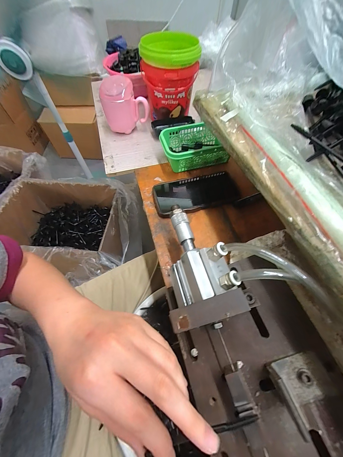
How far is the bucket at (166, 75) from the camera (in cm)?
43.0
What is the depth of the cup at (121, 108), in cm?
42.6
